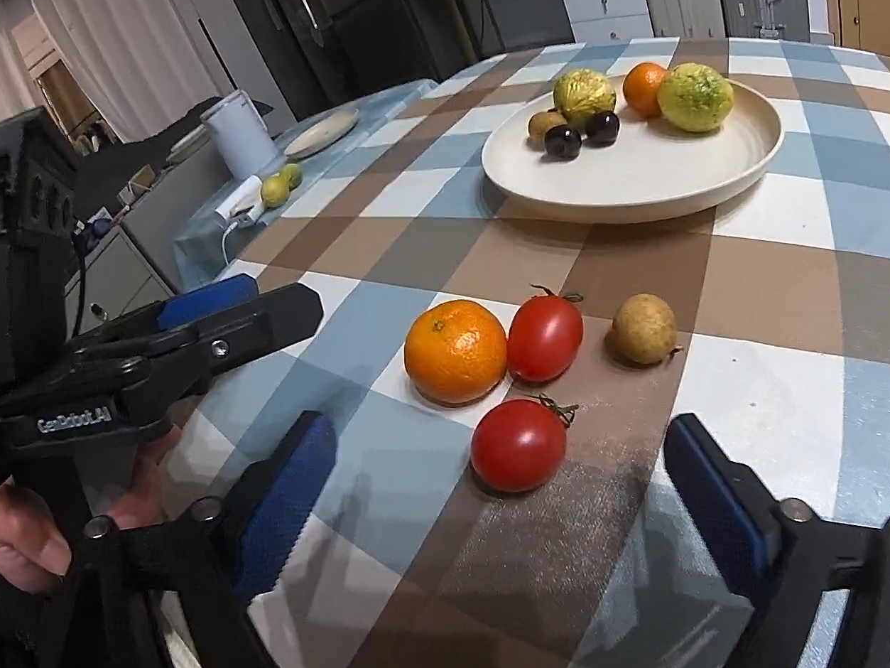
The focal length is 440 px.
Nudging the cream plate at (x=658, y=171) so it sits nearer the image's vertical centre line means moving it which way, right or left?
left
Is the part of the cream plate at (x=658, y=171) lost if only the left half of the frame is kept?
yes
